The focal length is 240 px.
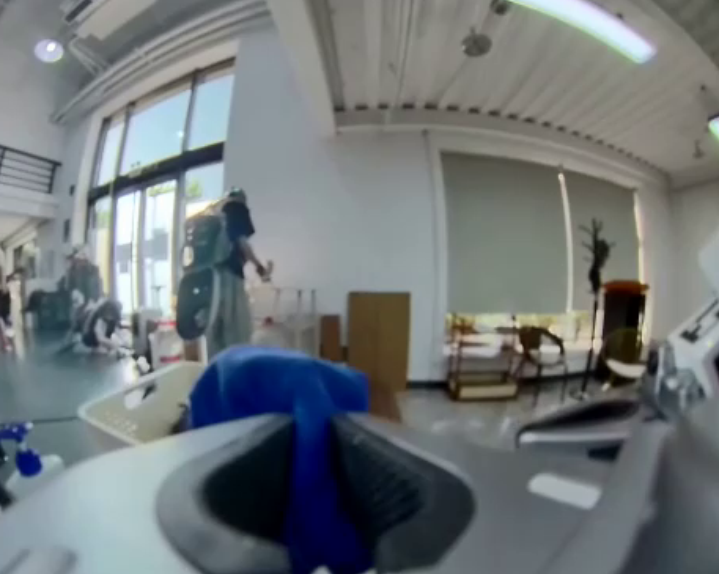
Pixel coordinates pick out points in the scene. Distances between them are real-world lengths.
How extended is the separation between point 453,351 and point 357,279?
1220 millimetres

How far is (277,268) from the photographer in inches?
91.17

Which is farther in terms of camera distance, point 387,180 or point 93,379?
point 387,180

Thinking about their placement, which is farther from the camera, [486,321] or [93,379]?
[486,321]

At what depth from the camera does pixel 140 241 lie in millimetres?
2576

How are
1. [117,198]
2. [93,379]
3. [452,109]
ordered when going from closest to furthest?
[93,379] → [452,109] → [117,198]

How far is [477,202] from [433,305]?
1193 mm

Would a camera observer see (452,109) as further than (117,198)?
No

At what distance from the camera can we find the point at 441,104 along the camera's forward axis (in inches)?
83.01

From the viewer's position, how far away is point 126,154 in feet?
8.443

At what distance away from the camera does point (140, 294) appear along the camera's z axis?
2565 millimetres

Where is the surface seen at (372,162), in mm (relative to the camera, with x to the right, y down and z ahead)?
(163, -1271, 2325)

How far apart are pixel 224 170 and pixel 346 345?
238.9 cm

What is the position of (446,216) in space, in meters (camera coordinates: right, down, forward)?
(0.887, -0.712, 2.384)

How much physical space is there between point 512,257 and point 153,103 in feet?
19.252

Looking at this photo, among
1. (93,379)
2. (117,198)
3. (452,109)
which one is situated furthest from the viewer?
(117,198)

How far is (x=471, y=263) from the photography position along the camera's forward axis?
242.3 centimetres

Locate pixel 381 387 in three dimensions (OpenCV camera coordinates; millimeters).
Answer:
(233, 954, 2180)

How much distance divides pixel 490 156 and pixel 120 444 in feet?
10.688

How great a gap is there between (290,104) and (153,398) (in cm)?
307.3

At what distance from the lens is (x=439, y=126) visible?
2.213 metres

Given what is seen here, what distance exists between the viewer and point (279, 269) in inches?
91.19

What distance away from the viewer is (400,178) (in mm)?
2338
